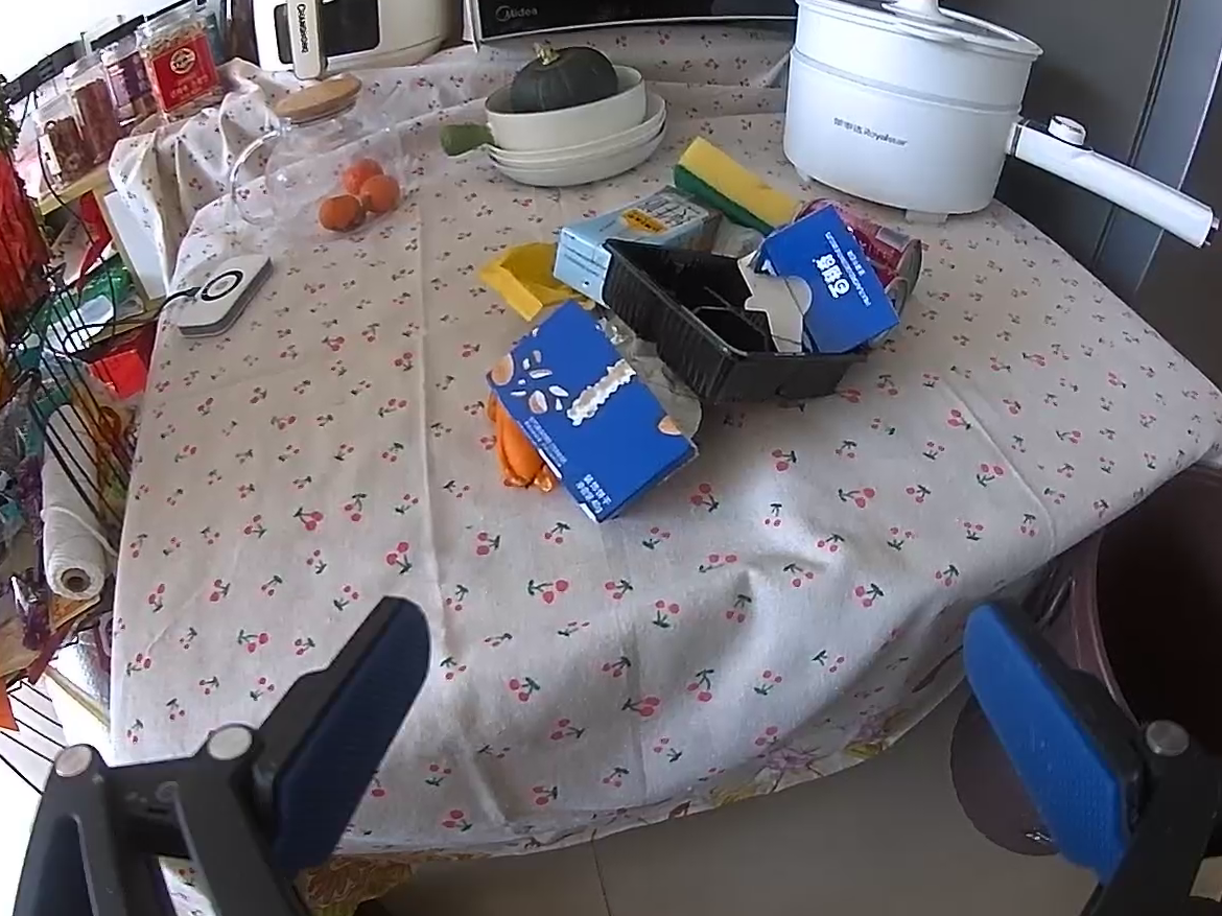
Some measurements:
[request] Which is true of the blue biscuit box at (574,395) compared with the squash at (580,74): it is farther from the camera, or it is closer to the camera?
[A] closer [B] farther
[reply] [A] closer
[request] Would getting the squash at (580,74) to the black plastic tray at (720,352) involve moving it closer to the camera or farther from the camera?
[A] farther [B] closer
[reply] [B] closer
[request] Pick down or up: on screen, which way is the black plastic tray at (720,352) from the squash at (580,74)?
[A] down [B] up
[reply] [A] down
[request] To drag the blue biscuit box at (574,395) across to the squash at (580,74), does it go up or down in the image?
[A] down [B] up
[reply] [B] up
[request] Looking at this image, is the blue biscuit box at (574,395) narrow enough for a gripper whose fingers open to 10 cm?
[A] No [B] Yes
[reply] [B] Yes
